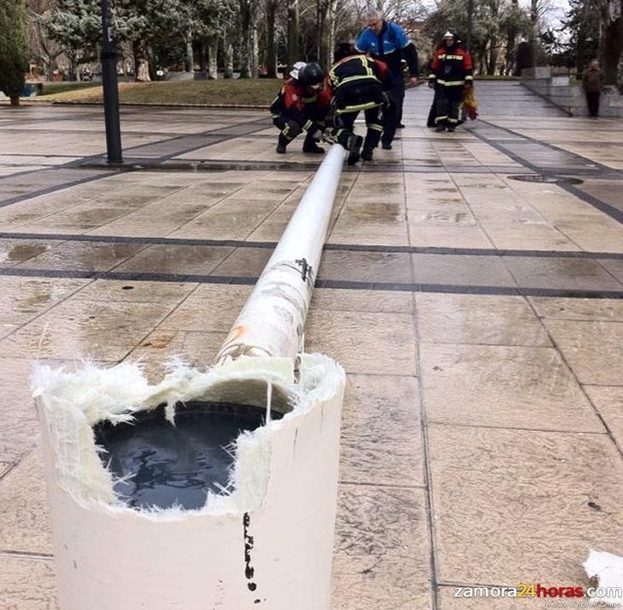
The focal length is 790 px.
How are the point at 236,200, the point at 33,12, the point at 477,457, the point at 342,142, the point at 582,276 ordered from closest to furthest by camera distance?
the point at 477,457
the point at 582,276
the point at 236,200
the point at 342,142
the point at 33,12

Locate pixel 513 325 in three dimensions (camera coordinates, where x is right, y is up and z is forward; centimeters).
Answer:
(116, -12, 452)

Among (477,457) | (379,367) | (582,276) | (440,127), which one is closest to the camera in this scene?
(477,457)

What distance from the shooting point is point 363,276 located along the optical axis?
552cm

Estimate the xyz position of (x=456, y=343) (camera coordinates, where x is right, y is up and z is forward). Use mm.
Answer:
(776, -209, 4223)

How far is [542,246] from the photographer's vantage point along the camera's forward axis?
254 inches

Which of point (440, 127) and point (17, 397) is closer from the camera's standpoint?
point (17, 397)

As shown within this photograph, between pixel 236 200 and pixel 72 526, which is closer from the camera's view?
pixel 72 526

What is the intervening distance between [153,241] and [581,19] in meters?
54.6

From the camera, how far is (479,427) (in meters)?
3.24

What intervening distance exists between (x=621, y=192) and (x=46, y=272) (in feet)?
22.1

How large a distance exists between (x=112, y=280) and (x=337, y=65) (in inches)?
259

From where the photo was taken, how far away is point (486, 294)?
201 inches

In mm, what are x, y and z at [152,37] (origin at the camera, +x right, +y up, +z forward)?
(-7335, 12324, 36281)

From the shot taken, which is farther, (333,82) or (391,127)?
(391,127)

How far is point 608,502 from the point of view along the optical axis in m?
2.69

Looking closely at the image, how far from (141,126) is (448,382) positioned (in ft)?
55.6

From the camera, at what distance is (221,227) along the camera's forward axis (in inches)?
276

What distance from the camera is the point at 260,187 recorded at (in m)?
9.31

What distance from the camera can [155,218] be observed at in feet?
24.3

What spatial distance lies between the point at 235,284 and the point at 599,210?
4.57 metres

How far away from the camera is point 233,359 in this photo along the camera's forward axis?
6.93 ft

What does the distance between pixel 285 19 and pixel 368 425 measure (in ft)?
171
